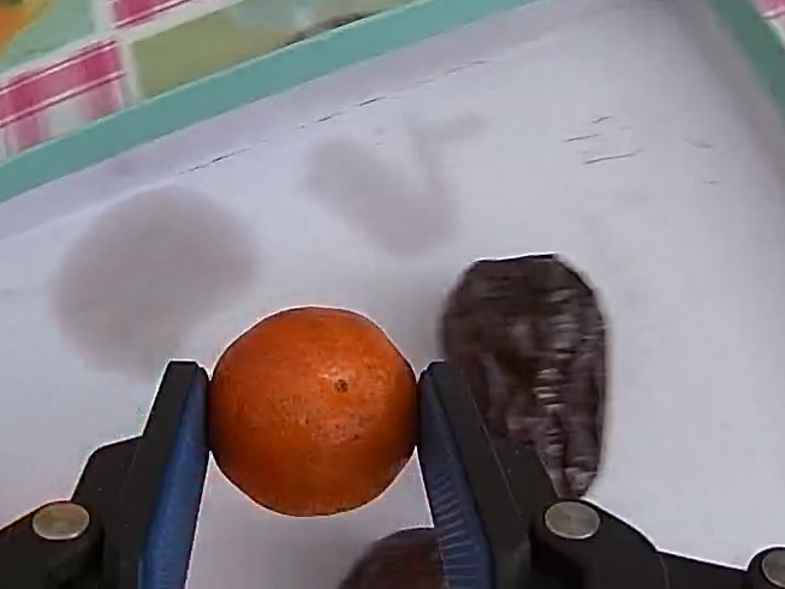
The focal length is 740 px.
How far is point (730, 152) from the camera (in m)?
0.182
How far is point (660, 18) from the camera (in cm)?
20.0
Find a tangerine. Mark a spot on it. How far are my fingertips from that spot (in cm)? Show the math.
Where the fingertips would meet: pixel (311, 398), depth ≈ 12.9 cm
Tangerine: pixel (311, 400), depth ≈ 11.0 cm
Forward = object depth - fingertip depth = 11.0 - 12.9 = -1.9 cm
Right of the fingertips ≈ 0.0 cm
Down from the fingertips ≈ -0.5 cm
Straight-line distance = √(forward² + right² + down²) = √((-1.9)² + 0.0² + (-0.5)²) = 2.0 cm
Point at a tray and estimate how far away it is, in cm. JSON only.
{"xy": [606, 108], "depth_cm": 19.4}
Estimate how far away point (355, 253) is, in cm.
19.0
